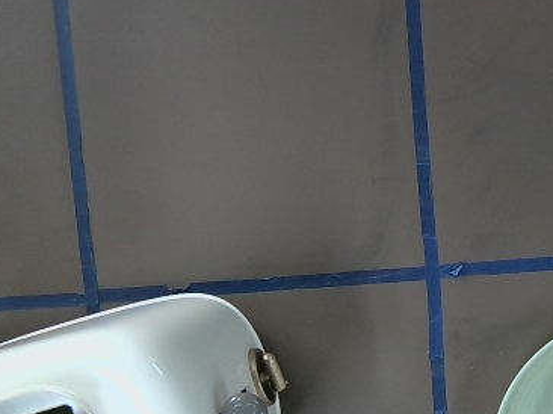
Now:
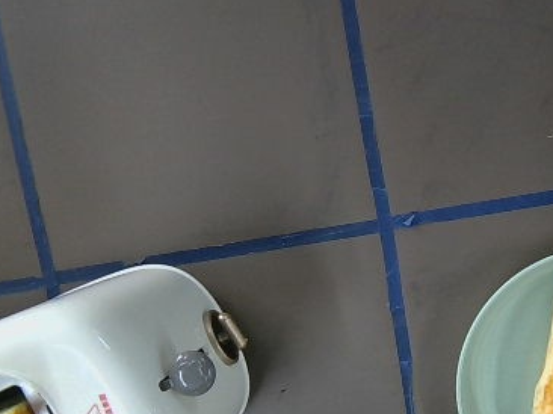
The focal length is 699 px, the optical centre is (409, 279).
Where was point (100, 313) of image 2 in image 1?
[158, 342]
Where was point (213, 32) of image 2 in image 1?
[282, 70]
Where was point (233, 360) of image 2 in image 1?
[271, 400]
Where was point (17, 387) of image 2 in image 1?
[67, 407]
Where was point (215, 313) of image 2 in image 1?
[259, 352]
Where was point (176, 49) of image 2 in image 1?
[243, 82]
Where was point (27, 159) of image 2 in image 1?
[84, 176]
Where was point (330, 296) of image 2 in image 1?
[370, 339]
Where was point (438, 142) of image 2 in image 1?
[493, 196]
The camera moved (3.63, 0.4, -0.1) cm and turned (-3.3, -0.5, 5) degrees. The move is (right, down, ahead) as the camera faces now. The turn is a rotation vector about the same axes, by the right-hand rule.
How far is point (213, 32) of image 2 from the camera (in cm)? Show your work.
Match in image 1: (282, 70)
Lens distortion: small
With the camera's turn undone = (282, 70) rotated by (3.3, 0.5, -5) degrees = (266, 38)
Disparity in x = 266 − 213 = 53 px
Pixels from centre = 266 − 409 = -143 px
Depth = (focal length × move right − pixels from centre × move ahead) ÷ disparity = (699 × 3.63 − (-143) × (-0.1)) ÷ 53 = (2537.37 − 14.3) ÷ 53 = 2523.07 ÷ 53 = 47.6 cm
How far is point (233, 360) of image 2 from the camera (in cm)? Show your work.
Match in image 1: (271, 400)
Lens distortion: small
With the camera's turn undone = (271, 400) rotated by (3.3, 0.5, -5) degrees = (288, 370)
Disparity in x = 288 − 233 = 55 px
Pixels from centre = 288 − 409 = -121 px
Depth = (focal length × move right − pixels from centre × move ahead) ÷ disparity = (699 × 3.63 − (-121) × (-0.1)) ÷ 55 = (2537.37 − 12.1) ÷ 55 = 2525.27 ÷ 55 = 45.9 cm
